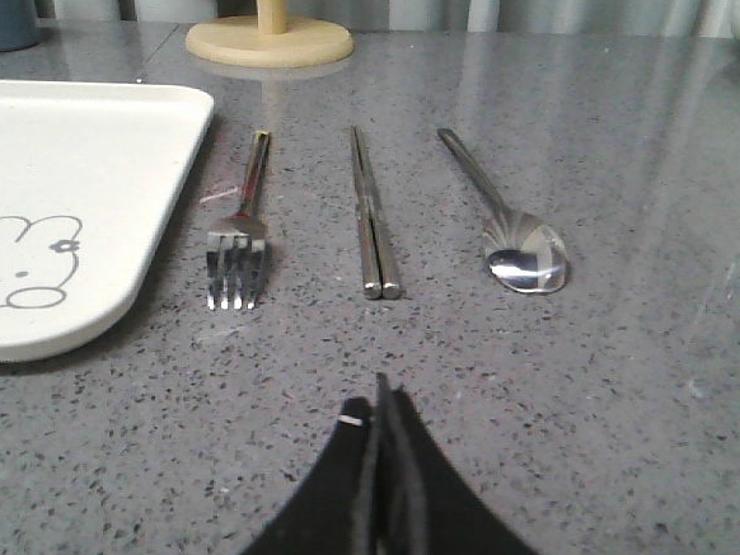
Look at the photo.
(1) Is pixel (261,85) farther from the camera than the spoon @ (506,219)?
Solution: Yes.
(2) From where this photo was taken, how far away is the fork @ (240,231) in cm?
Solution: Maybe 25.9 cm.
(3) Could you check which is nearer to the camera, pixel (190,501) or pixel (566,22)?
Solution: Pixel (190,501) sits closer.
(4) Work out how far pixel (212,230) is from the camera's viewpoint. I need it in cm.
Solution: Roughly 25.7 cm from the viewpoint.
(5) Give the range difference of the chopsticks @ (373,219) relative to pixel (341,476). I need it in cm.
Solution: By about 21.1 cm.
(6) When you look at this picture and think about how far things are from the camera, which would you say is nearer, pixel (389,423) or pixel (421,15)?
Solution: Pixel (389,423) is closer.
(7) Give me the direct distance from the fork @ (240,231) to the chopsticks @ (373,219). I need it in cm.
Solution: Close to 6.7 cm.
